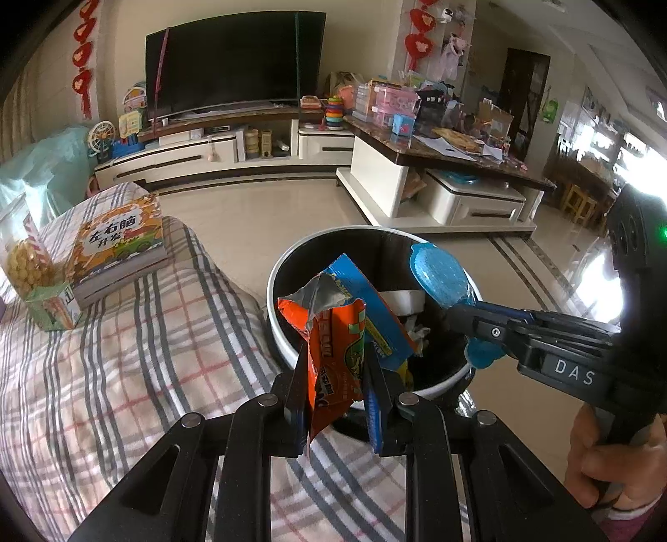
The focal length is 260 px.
> depth check: the packet near (438,277) vs the TV stand near (217,150), which is farther
the TV stand
> depth check: the book near (119,246) vs the cluttered coffee table near (438,150), which is farther
the cluttered coffee table
> depth check: the point at (458,121) vs the point at (542,159), which is farther
the point at (542,159)
